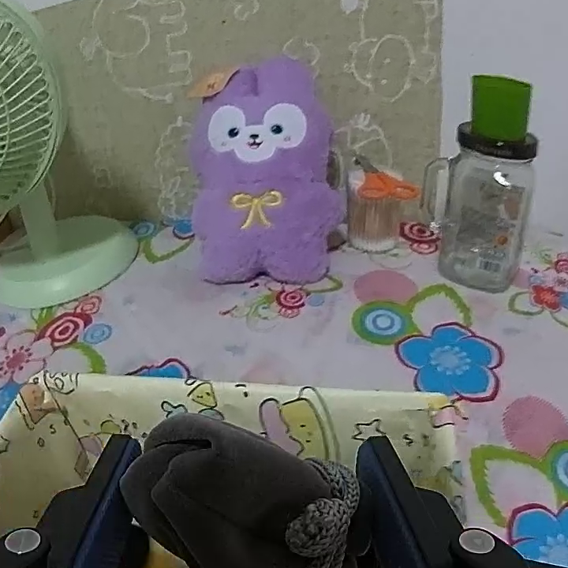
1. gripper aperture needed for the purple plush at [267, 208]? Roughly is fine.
Around 12 cm across.
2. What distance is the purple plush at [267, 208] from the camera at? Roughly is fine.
Roughly 41 cm from the viewpoint.
